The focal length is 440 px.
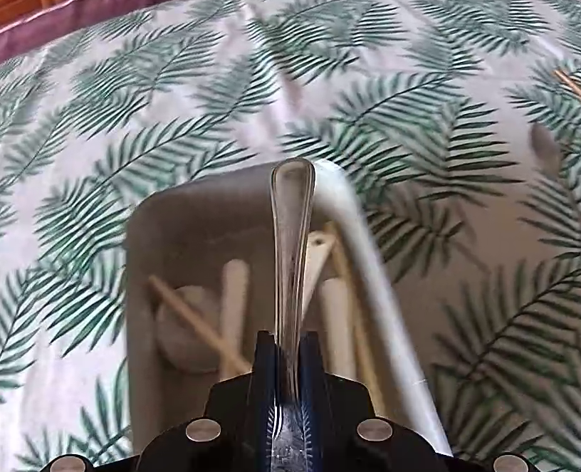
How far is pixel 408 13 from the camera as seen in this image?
44.6 centimetres

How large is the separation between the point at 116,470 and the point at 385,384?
162mm

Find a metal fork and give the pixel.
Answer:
(291,251)

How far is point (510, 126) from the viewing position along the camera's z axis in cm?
32.0

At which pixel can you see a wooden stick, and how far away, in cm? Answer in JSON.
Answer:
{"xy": [196, 320], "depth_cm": 22.3}

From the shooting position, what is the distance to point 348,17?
0.447 meters

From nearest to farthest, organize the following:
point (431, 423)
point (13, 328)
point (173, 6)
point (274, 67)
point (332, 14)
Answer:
point (431, 423), point (13, 328), point (274, 67), point (332, 14), point (173, 6)

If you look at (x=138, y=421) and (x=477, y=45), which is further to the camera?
(x=477, y=45)

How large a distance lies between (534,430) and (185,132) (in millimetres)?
328

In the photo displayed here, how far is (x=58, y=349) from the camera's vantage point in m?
0.243

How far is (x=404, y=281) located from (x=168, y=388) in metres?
0.145

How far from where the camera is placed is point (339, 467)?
7.4 cm

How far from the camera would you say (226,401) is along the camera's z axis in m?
0.092

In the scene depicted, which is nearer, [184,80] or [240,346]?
[240,346]

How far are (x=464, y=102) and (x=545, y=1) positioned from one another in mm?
326

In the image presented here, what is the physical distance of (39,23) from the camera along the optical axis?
2.884ft

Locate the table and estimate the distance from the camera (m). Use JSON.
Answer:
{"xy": [216, 94], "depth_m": 0.378}

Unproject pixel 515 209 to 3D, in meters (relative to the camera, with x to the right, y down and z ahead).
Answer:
(0.153, -0.018, 0.270)

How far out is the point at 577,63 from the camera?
37.3 cm

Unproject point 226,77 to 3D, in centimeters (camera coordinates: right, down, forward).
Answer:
(-6.0, -15.0, 39.3)
